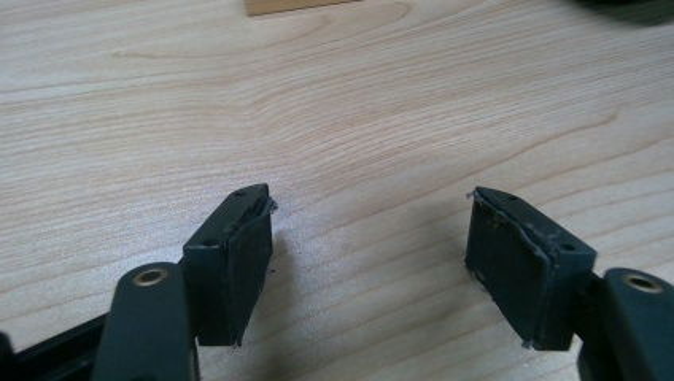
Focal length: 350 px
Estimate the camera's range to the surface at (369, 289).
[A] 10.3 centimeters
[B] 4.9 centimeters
[A]
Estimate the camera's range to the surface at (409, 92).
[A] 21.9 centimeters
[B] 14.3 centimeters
[B]
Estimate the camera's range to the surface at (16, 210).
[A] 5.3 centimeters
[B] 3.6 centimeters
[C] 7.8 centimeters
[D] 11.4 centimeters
[D]
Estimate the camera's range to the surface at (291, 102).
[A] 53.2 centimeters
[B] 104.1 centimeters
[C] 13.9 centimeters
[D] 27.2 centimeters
[C]
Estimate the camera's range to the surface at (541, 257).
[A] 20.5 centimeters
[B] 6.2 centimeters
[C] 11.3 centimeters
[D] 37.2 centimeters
[B]
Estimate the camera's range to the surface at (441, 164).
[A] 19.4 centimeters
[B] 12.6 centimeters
[B]
